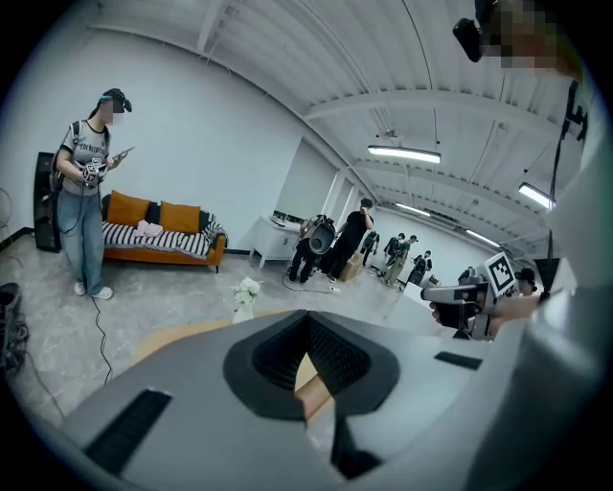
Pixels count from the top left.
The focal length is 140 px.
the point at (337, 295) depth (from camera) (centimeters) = 241.2
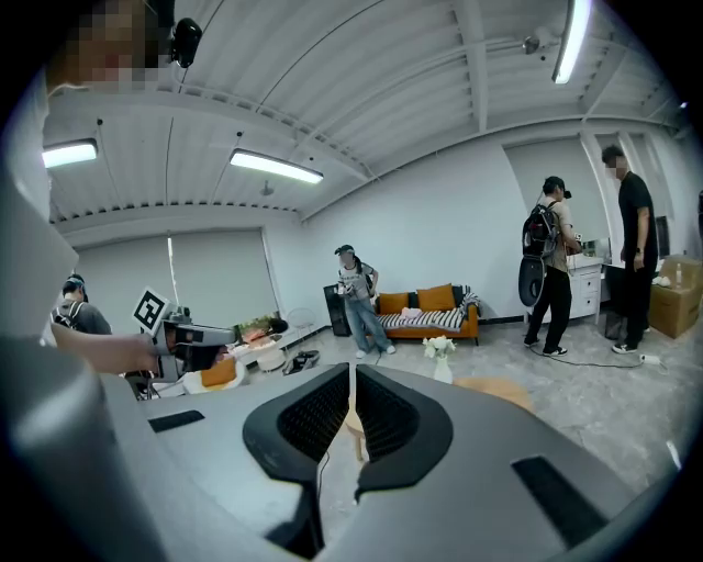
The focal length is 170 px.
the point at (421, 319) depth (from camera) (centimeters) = 204.3
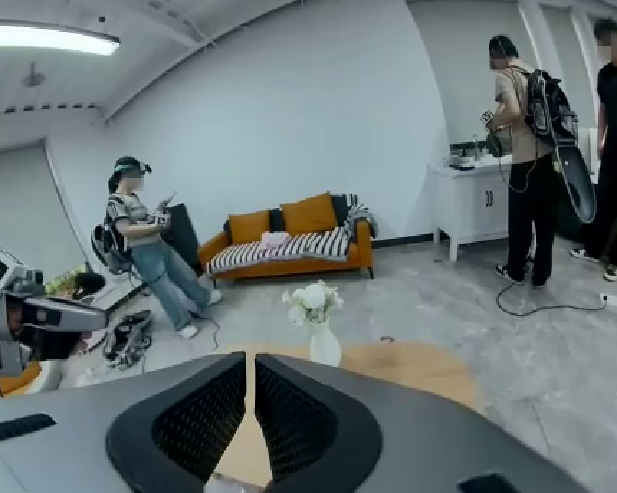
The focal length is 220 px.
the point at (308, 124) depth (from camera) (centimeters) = 200.9
